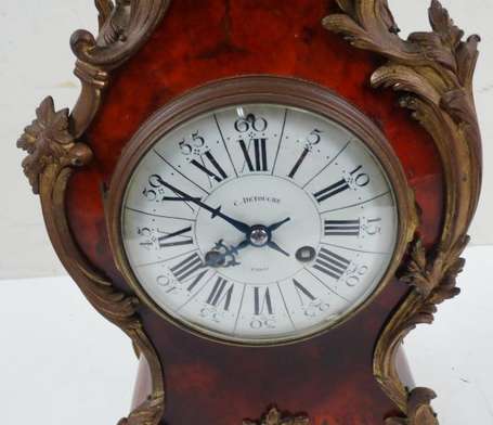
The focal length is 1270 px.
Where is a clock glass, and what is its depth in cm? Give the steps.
Position in the image: (259, 222)
Edges: (120, 224), (398, 220)
Apparent size = √((398 - 120)² + (224 - 220)²) = 278 px
True size ≈ 13.3 cm
Distance from the camera = focal length × true size / apparent size = 1270 × 13.3 / 278 = 60.8 cm
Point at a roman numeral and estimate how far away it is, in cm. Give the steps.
Position in the image: (331, 263)
Edges: (316, 257), (346, 269)
Apparent size = √((346 - 316)² + (269 - 257)²) = 32 px
True size ≈ 1.5 cm
Distance from the camera = focal length × true size / apparent size = 1270 × 1.5 / 32 = 59.5 cm
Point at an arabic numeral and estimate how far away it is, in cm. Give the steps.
Position in the image: (250, 124)
Edges: (234, 125), (268, 123)
Apparent size = √((268 - 234)² + (125 - 123)²) = 34 px
True size ≈ 1.6 cm
Distance from the camera = focal length × true size / apparent size = 1270 × 1.6 / 34 = 59.8 cm
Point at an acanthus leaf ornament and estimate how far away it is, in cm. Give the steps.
Position in the image: (50, 143)
Edges: (37, 193), (52, 99)
Apparent size = √((52 - 37)² + (193 - 99)²) = 95 px
True size ≈ 4.5 cm
Distance from the camera = focal length × true size / apparent size = 1270 × 4.5 / 95 = 60.2 cm
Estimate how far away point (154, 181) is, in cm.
60.0
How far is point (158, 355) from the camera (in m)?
0.670
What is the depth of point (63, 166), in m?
0.609
